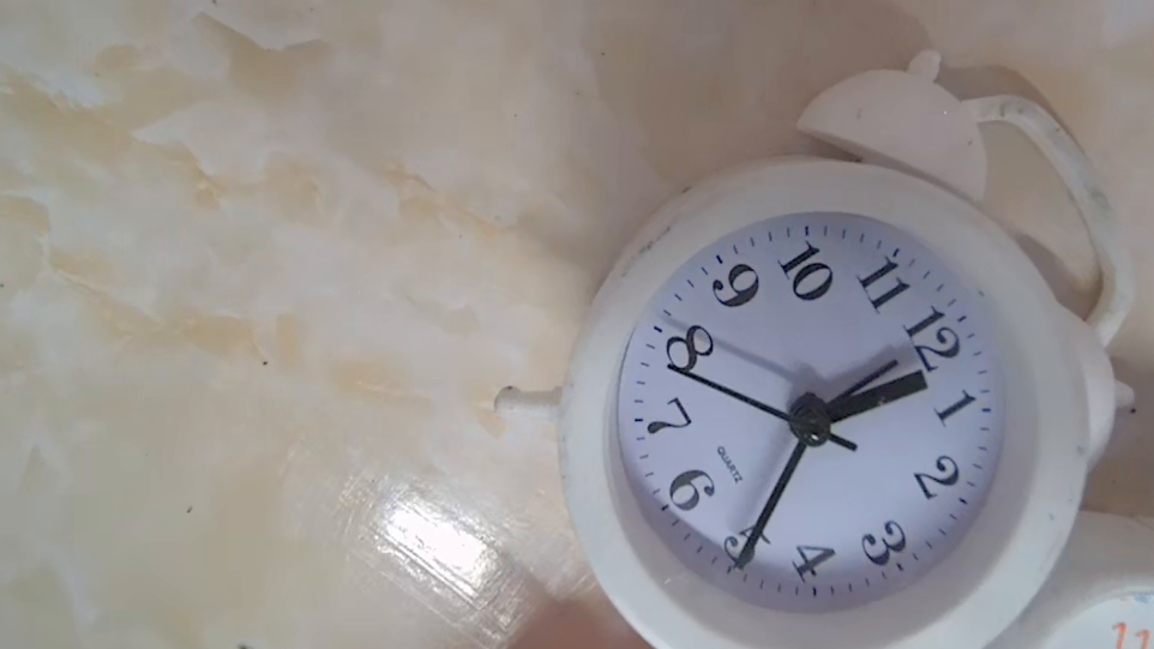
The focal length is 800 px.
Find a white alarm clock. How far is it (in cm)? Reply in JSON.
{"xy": [837, 395], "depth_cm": 13.9}
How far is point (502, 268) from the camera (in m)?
0.17
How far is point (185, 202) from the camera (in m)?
0.17
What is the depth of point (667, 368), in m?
0.14
